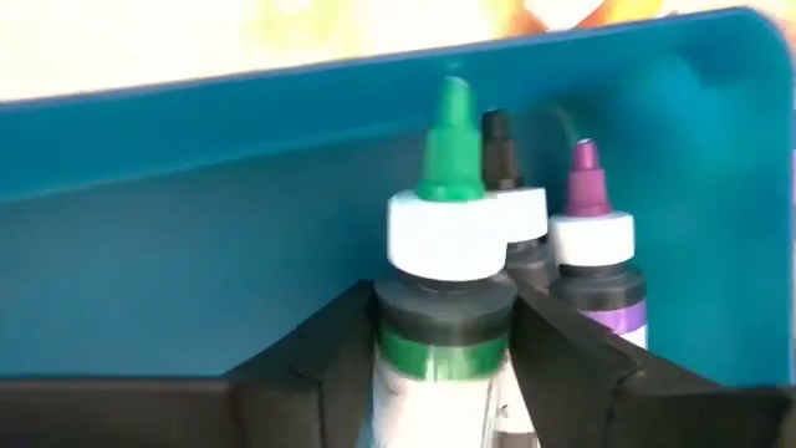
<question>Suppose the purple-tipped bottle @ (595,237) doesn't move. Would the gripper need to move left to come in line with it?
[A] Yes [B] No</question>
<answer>[B] No</answer>
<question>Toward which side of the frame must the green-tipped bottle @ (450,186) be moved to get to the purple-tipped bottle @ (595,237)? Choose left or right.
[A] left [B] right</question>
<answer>[B] right</answer>
